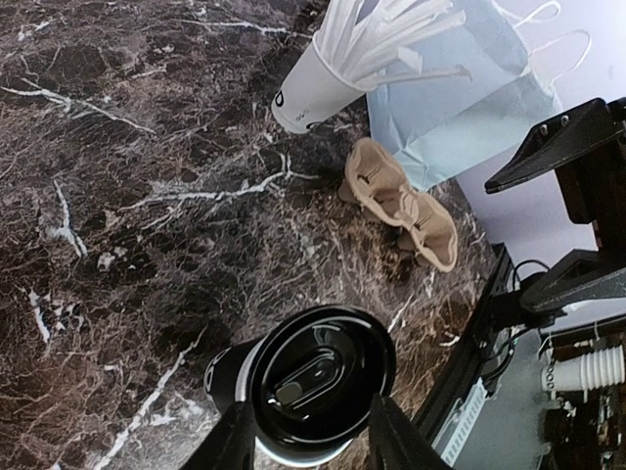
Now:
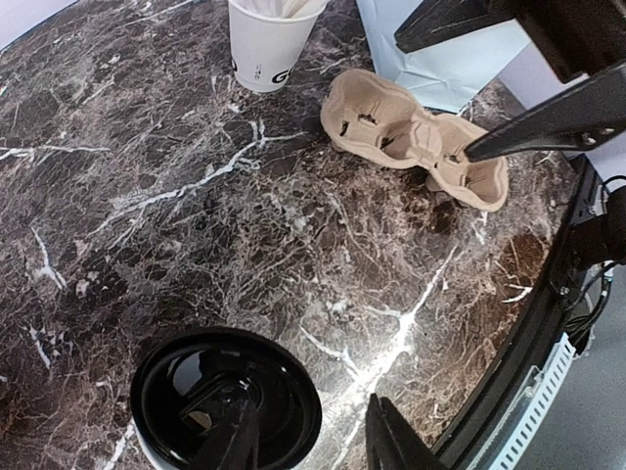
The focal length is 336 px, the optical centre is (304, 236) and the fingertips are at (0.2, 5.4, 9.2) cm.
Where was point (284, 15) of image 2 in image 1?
[349, 79]
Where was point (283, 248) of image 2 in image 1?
[296, 268]
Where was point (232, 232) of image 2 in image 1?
[258, 244]
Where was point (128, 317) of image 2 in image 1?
[153, 302]
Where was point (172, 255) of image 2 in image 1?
[205, 251]
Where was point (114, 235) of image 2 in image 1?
[150, 217]
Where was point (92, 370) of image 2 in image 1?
[102, 351]
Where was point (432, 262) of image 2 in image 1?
[397, 303]
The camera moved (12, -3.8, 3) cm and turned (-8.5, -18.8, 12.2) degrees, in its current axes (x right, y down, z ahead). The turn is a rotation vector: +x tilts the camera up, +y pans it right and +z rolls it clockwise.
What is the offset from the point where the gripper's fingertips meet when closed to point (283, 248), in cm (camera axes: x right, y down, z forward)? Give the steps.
Same point in image 1: (296, 268)
Lens distortion: small
Without the rotation = (296, 268) rotated by (8.5, 18.8, -12.2) degrees = (411, 207)
Parallax in x = 411 - 283 = 128 px
Pixels from centre = 411 - 304 = 107 px
Depth = (focal length * move right - pixels from centre * move ahead) / parallax = (336 * 12 - 107 * 3) / 128 = (4032 - 321) / 128 = 3711 / 128 = 29.0 cm
Right of the camera = (x - centre x) * depth / focal length = (283 - 304) * 29.0 / 336 = -1.8 cm
Down from the camera = (y - centre y) * depth / focal length = (248 - 236) * 29.0 / 336 = 1.0 cm
Offset = (right, down, depth) - fingertips = (-1.8, 1.0, 29.0) - (0.2, 5.4, 9.2) = (-2.0, -4.4, 19.8) cm
Between the fingers? no
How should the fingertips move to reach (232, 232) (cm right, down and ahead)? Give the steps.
Same point in image 1: (258, 244)
Lens distortion: small
Without the rotation = (258, 244) rotated by (8.5, 18.8, -12.2) degrees = (366, 191)
Parallax in x = 366 - 232 = 134 px
Pixels from centre = 366 - 304 = 62 px
Depth = (focal length * move right - pixels from centre * move ahead) / parallax = (336 * 12 - 62 * 3) / 134 = (4032 - 186) / 134 = 3846 / 134 = 28.7 cm
Right of the camera ≈ -6.3 cm
Down from the camera ≈ -0.3 cm
Offset = (right, down, depth) - fingertips = (-6.3, -0.3, 28.7) - (0.2, 5.4, 9.2) = (-6.5, -5.7, 19.5) cm
Between the fingers? no
